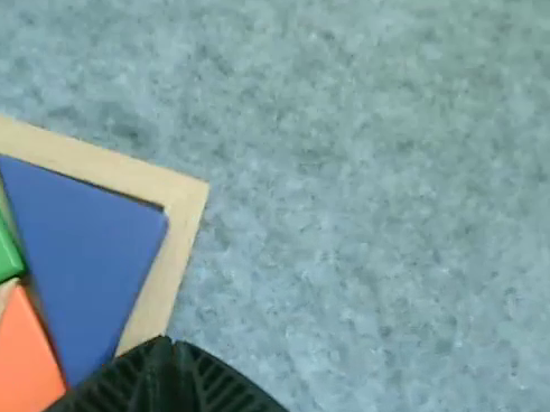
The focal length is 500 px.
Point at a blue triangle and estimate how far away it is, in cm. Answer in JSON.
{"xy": [91, 240], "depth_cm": 12.3}
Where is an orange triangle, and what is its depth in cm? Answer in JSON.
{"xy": [20, 378], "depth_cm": 11.4}
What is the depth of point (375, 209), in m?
0.144
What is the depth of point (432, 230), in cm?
14.5
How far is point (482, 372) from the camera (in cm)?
13.7
